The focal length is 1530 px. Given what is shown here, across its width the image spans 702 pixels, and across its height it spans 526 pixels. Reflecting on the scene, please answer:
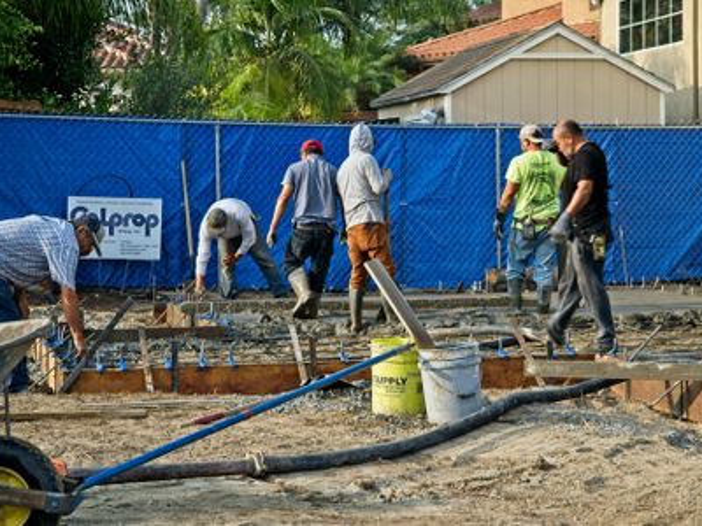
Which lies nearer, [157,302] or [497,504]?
[497,504]

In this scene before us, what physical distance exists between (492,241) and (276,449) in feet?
39.4

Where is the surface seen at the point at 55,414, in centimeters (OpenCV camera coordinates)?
(-181, 93, 942)

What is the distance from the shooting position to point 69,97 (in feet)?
78.3

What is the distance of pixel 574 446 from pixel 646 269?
12.9m

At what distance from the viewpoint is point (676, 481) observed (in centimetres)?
731

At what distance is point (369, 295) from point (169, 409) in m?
7.45

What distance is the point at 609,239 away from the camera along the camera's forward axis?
37.4 feet

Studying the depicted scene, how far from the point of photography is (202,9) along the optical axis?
1500 inches

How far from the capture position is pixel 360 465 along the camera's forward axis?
7.96 metres

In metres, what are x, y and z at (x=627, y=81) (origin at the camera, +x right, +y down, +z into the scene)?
(4.24, -2.79, 23.33)

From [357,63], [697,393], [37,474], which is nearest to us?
[37,474]

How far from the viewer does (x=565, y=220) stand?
11220 mm

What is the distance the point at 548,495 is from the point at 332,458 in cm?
116

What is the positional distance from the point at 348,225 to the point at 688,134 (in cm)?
888

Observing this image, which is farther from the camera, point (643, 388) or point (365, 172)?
point (365, 172)

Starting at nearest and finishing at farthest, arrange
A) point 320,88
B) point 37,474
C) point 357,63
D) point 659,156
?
point 37,474 → point 659,156 → point 320,88 → point 357,63

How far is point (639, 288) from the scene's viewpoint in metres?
20.3

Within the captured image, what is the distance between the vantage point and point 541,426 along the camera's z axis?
8.76m

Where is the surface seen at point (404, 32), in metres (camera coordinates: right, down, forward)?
(1.98, -8.53, 56.43)

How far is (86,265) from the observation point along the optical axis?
62.1 ft

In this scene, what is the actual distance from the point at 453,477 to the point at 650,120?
54.2ft
